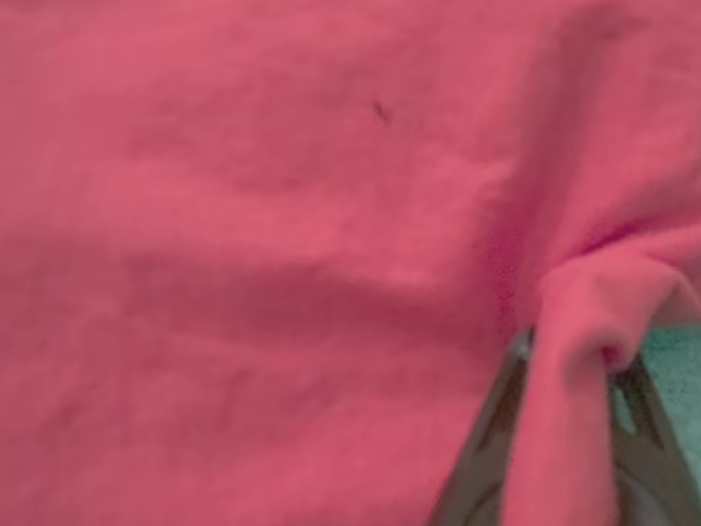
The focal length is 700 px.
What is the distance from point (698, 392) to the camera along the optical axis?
0.096 m

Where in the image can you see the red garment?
[154, 223]

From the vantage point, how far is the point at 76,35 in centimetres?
13.9

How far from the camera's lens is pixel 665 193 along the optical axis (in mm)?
89

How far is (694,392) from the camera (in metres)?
0.096
